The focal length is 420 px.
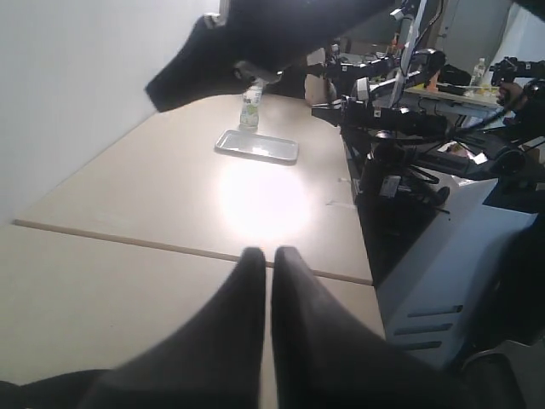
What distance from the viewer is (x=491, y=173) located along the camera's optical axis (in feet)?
2.147

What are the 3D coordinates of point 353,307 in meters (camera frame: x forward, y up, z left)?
(0.468, -0.135, -0.094)

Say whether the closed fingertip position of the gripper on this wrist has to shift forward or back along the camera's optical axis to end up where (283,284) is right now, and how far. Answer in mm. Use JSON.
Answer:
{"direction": "back", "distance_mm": 26}

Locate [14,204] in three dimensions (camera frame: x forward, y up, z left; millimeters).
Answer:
(523, -23, 315)

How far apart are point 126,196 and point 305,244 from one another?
263 millimetres

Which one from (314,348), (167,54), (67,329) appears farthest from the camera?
(167,54)

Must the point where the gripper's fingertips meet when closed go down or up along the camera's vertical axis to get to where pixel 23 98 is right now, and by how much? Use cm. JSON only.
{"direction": "up", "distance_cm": 13.6}

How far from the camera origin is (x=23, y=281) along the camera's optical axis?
1.404 ft

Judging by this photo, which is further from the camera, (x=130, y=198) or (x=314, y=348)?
(x=130, y=198)

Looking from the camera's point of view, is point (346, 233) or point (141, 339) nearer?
point (141, 339)

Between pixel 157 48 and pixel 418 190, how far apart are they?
0.596 metres

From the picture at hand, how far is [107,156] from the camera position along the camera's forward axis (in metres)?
0.705

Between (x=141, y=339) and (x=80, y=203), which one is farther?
(x=80, y=203)

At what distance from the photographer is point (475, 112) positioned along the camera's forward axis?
3.985 feet

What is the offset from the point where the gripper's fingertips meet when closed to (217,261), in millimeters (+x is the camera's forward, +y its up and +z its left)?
(383, -59, 63)

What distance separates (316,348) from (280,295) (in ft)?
0.094

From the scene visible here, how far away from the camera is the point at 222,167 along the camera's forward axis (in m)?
0.731

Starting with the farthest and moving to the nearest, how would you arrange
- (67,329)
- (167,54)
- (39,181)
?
(167,54) → (39,181) → (67,329)

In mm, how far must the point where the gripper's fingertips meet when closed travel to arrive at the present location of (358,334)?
49

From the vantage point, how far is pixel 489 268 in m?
0.756

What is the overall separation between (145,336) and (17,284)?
0.147 metres

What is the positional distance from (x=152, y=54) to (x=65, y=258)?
0.525 metres

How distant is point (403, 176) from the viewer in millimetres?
691

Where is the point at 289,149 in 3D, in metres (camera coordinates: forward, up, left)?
(0.862, 0.074, -0.043)

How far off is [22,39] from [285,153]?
485 mm

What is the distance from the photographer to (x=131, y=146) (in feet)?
2.467

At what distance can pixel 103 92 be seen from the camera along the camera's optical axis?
0.694 meters
